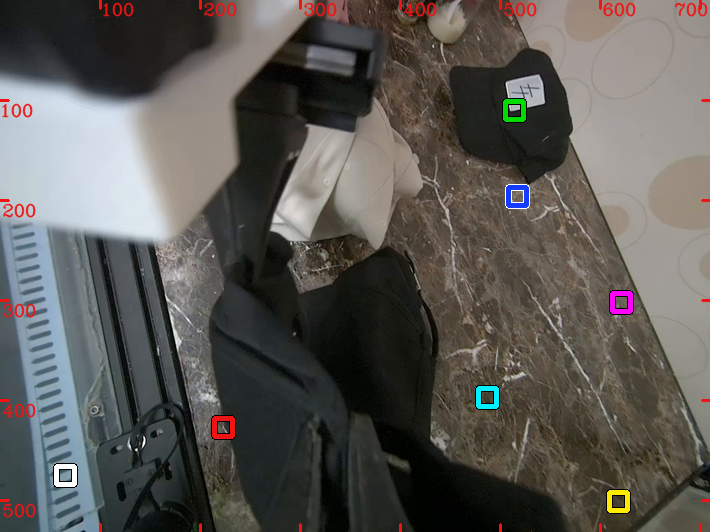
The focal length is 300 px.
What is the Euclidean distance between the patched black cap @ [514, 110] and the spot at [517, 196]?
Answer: Approximately 12.4 cm
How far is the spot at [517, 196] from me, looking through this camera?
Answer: Approximately 51.1 cm
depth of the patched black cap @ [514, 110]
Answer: Approximately 48.4 cm
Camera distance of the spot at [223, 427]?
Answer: Approximately 31.1 cm
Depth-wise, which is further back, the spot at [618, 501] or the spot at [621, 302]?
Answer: The spot at [621, 302]
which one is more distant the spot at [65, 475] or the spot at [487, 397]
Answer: The spot at [487, 397]
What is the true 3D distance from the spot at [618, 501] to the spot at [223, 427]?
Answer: Approximately 54.7 cm
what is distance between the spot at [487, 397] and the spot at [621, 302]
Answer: Approximately 31.2 cm
